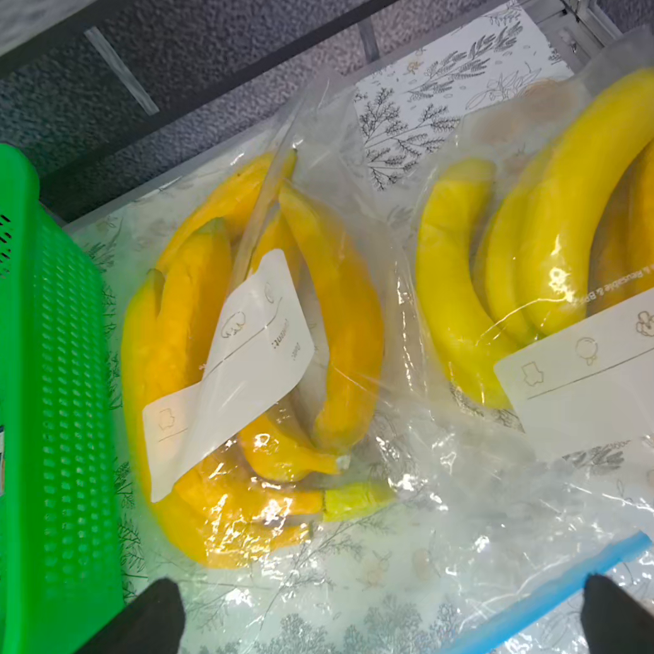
**Question:** How far away from the fingertips is the banana at [624, 117]? I need it in m. Answer in a sentence.
**Answer:** The gap is 0.231 m.

**Question:** How much should the hand move in the plane normal to the approach direction to point right at the blue zip strip at [485, 637]? I need it in m. Answer in a sentence.
**Answer:** It needs 0.057 m to the right and 0.134 m down.

**Question:** Is the blue zip strip at [485, 637] beyond where the jaws end up after a 0.04 m advance along their pointing direction?
**Answer:** Yes

